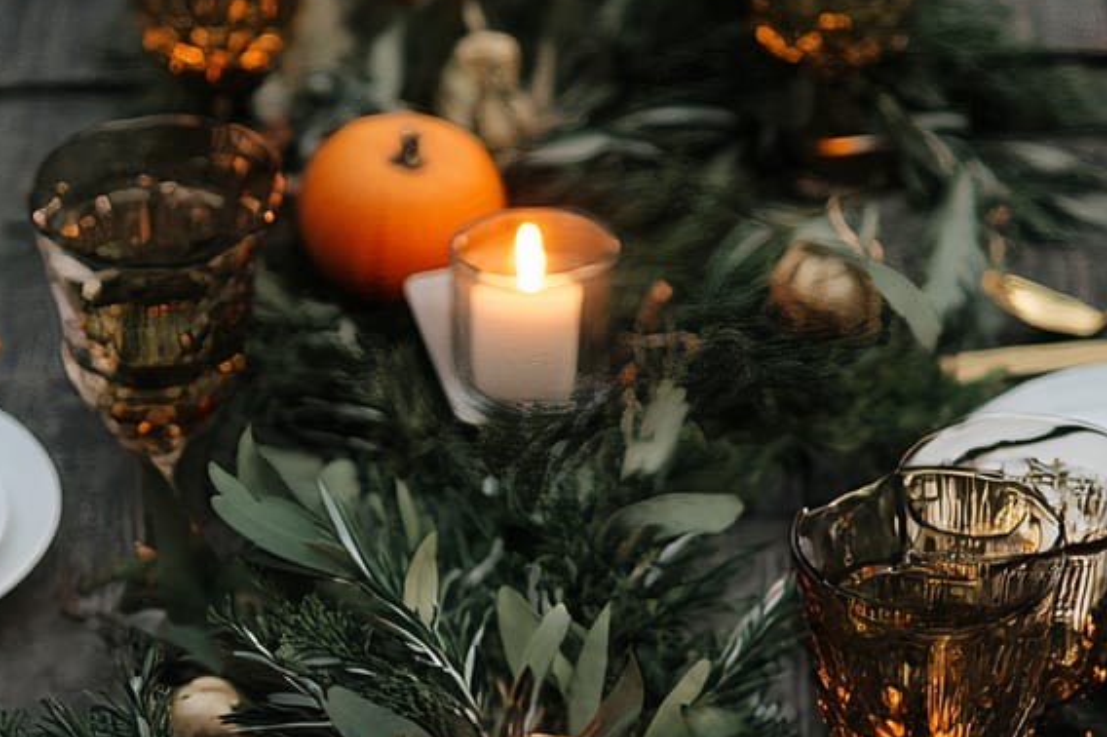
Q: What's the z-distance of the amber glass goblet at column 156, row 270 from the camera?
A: 1.86 m
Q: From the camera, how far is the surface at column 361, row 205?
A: 2.04 m
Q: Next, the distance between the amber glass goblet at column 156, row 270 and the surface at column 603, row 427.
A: 0.20 m
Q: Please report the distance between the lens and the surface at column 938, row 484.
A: 1.78 m
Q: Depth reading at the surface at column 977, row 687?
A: 1.66 m
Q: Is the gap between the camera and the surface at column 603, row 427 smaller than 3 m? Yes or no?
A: yes
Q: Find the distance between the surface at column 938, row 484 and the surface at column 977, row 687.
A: 0.15 m
